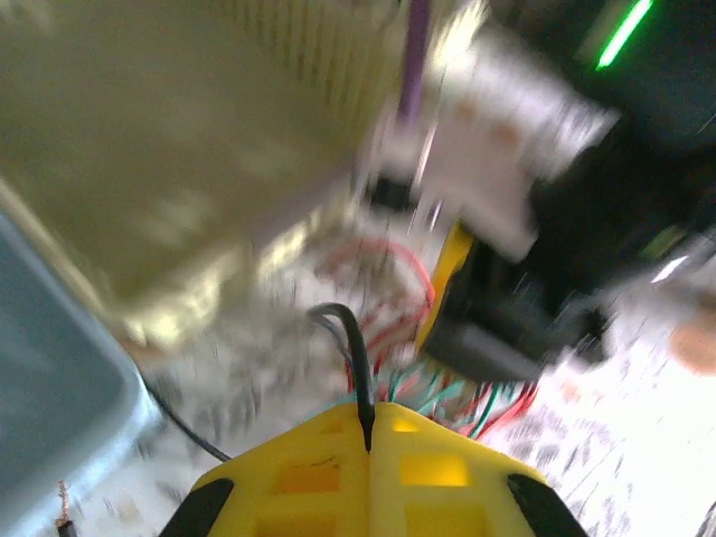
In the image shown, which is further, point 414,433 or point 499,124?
point 499,124

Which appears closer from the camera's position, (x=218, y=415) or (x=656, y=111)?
(x=656, y=111)

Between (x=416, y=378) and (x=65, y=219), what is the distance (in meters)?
0.23

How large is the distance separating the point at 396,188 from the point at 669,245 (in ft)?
0.31

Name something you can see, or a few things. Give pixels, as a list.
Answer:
- black cable [356, 348]

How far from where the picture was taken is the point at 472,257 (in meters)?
0.18

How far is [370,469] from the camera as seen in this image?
66 millimetres

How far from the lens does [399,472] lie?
68 millimetres

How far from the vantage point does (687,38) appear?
0.09 metres

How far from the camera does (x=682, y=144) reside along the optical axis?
0.381 feet

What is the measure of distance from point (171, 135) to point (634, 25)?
28.7 centimetres

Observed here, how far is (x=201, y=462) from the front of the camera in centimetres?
22.6

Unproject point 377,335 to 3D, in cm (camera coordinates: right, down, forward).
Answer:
(1.0, 4.1, 27.0)

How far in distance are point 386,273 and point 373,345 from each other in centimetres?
4.9

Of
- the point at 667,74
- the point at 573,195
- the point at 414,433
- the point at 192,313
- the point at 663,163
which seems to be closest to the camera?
the point at 414,433

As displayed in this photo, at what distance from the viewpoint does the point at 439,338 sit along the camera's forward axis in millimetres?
193

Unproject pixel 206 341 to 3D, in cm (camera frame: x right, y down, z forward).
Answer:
(-9.0, 4.2, 25.2)

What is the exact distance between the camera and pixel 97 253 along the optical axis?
0.26m
